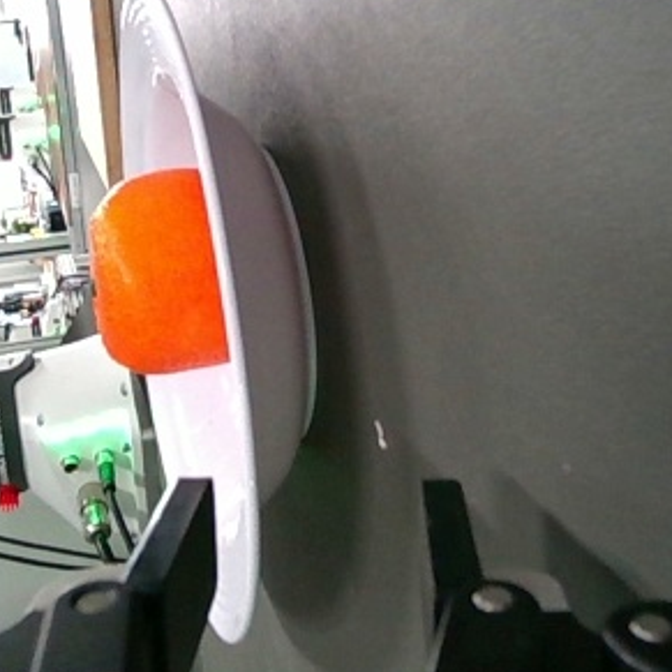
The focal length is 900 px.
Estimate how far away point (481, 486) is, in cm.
17.1
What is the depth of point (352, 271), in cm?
22.8
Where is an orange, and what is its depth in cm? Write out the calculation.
Location: (165, 275)
Edge pixels: (140, 175), (168, 372)
Size in the image = √((168 − 140)² + (372 − 175)²) = 199 px
Physical size ≈ 6.1 cm
Depth = focal length × physical size / size in the image = 900 × 6.1 / 199 = 27.6 cm
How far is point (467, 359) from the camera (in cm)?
17.0
